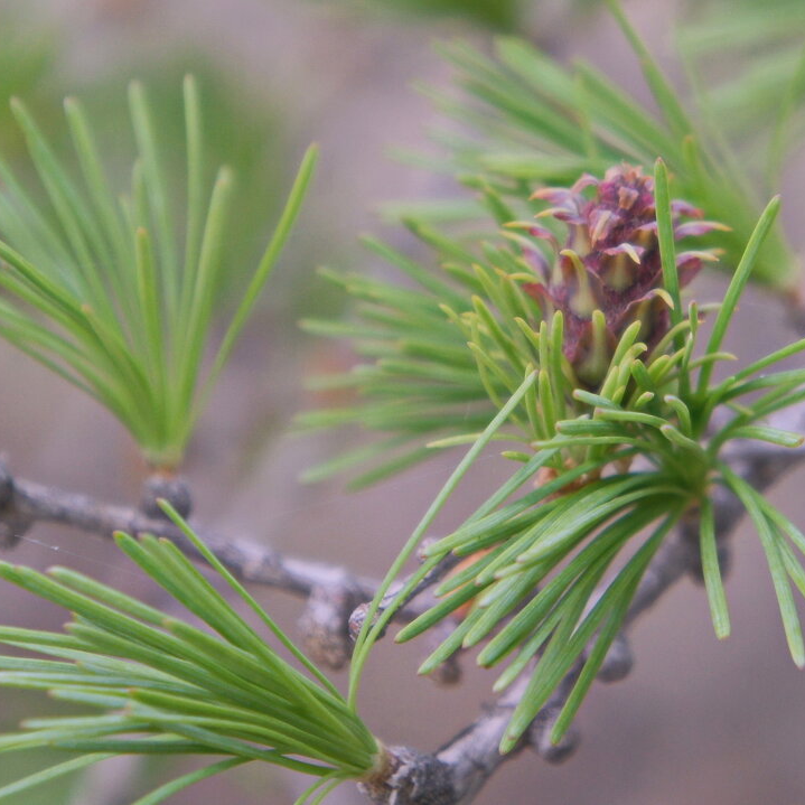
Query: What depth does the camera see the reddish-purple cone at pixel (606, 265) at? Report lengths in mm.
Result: 71 mm
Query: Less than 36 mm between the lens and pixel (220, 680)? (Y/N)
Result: N
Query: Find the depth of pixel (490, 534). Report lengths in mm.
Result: 67 mm
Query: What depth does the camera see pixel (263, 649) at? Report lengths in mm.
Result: 65 mm
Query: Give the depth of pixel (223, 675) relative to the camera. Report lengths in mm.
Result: 65 mm
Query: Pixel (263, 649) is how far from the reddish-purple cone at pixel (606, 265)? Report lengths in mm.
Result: 28 mm
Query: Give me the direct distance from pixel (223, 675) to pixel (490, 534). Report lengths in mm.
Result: 15 mm
